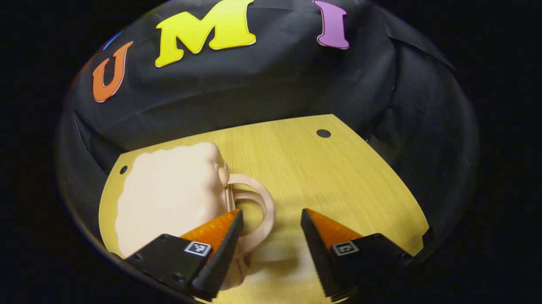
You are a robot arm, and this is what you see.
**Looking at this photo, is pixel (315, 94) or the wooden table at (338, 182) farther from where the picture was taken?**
Pixel (315, 94).

